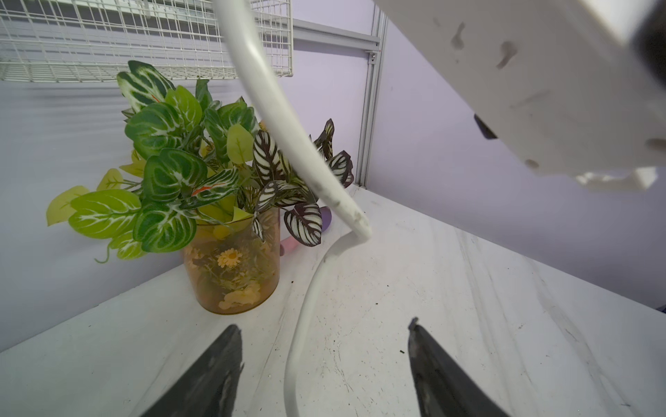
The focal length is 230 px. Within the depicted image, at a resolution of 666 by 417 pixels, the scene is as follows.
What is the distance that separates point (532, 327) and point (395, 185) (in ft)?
1.603

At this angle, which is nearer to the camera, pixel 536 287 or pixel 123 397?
pixel 123 397

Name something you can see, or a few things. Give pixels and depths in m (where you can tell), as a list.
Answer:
- cord (310, 300)
- potted plant (235, 266): 0.326 m

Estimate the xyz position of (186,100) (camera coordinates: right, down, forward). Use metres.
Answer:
(-0.135, -0.093, 0.224)

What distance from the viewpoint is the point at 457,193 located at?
654 millimetres

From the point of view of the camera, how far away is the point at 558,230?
52.6cm

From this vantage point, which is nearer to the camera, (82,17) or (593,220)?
(82,17)

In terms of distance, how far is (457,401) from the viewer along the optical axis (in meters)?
0.070

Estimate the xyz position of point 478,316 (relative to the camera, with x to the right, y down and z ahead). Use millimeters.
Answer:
(253, 174, 391)

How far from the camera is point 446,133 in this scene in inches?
24.73

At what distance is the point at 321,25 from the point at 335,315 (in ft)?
1.743

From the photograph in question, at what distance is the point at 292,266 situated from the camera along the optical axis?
1.533 feet

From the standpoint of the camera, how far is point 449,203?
67.9 centimetres

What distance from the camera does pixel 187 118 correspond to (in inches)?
9.03

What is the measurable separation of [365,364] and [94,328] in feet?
1.284

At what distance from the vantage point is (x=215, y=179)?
233 millimetres

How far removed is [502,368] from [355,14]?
2.373ft

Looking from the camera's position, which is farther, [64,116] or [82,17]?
[64,116]
